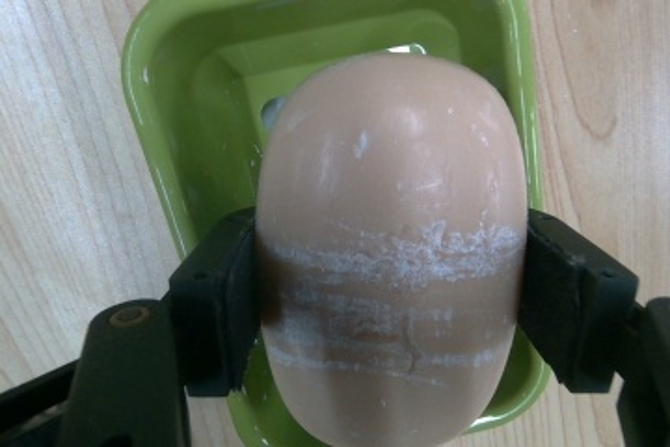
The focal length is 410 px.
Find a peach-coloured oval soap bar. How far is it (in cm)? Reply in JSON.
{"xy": [391, 213], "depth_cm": 6.3}
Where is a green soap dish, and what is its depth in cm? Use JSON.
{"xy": [222, 54], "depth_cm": 10.8}
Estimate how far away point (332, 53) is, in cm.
11.6
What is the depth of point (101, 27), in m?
0.115
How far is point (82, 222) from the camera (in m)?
0.128
